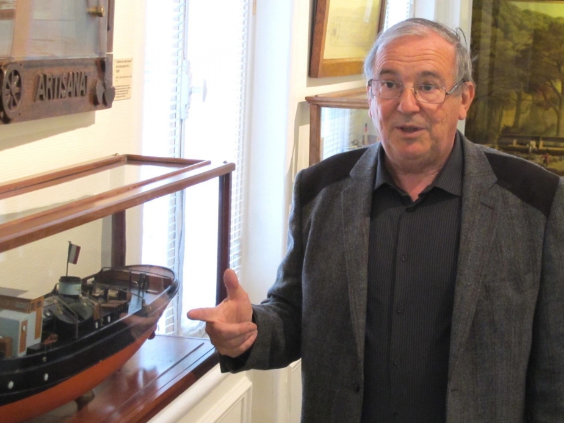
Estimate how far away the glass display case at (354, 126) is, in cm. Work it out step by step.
Opposite edges: (309, 149), (377, 137)
True size ≈ 27.9 cm
Apparent size = sqrt((377 - 309)^2 + (149 - 137)^2) = 69 px
Focal length ≈ 780 px
Depth = focal length * true size / apparent size = 780 * 27.9 / 69 = 315.4 cm
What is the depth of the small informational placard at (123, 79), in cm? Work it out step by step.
Opposite edges: (123, 58), (123, 100)
True size ≈ 9.4 cm
Apparent size = 100 - 58 = 42 px
Depth = focal length * true size / apparent size = 780 * 9.4 / 42 = 174.6 cm
